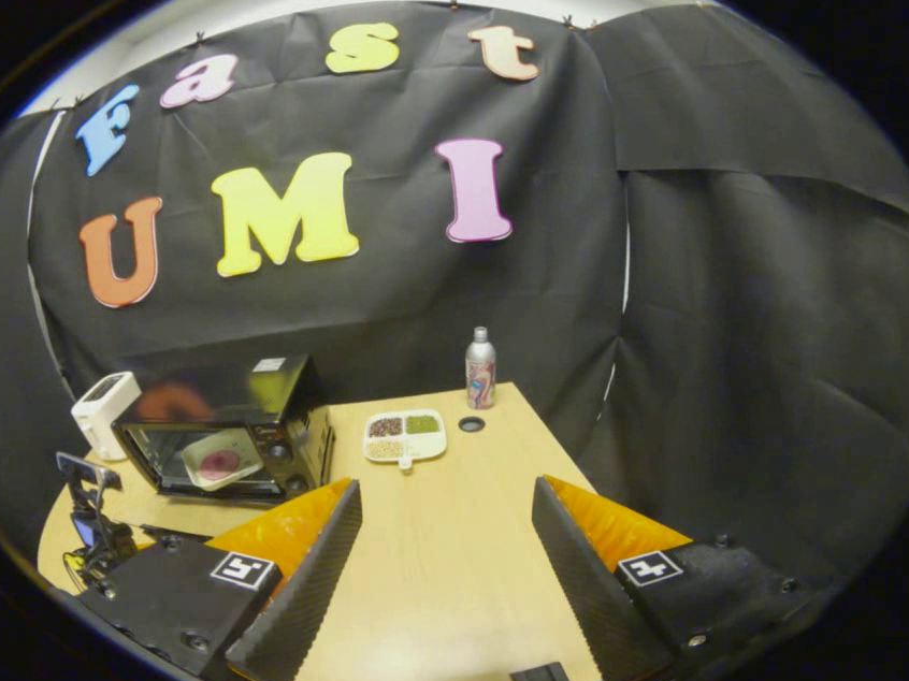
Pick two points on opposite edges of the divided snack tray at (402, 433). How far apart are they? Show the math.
Real size ~ 15.5 cm
Opposite edges: (362, 442), (445, 437)
Apparent size = sqrt((445 - 362)**2 + (442 - 437)**2) = 83 px
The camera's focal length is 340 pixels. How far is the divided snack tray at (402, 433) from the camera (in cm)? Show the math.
Distance from the camera = focal length * real size / apparent size = 340 * 15.5 / 83 = 63.5 cm
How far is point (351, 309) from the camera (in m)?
0.792
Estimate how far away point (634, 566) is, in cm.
6.4
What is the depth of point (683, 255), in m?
0.652
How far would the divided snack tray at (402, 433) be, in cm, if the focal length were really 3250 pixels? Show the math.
Distance from the camera = focal length * real size / apparent size = 3250 * 15.5 / 83 = 606.9 cm
